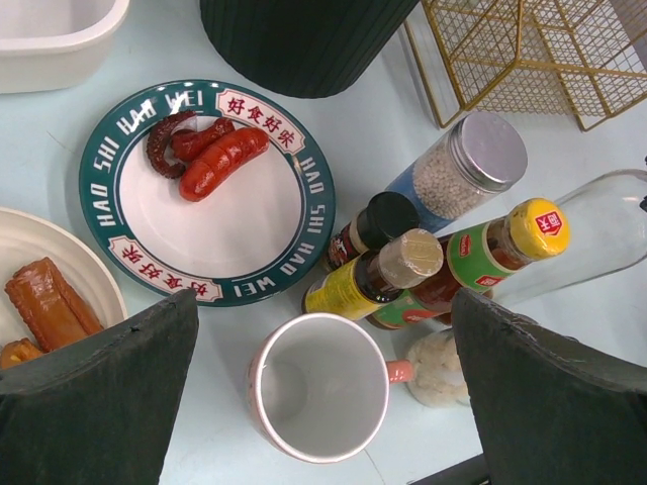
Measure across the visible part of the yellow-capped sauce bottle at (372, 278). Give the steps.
Physical size ≈ 3.5 cm
Opposite edges: (360, 256), (387, 304)
Size in the image = √((387 − 360)² + (304 − 256)²) = 55 px
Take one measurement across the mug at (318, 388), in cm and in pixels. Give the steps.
Physical size ≈ 8.1 cm
Opposite edges: (279, 450), (358, 326)
Size in the image = √((358 − 279)² + (450 − 326)²) = 147 px
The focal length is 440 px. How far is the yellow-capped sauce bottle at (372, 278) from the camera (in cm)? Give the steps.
Depth = focal length × physical size ÷ size in the image = 440 × 3.5 ÷ 55 = 28.0 cm
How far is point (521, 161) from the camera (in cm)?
30.2
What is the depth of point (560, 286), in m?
0.305
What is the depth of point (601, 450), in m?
0.068
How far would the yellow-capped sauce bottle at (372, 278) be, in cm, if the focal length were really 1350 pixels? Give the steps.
Depth = focal length × physical size ÷ size in the image = 1350 × 3.5 ÷ 55 = 85.9 cm
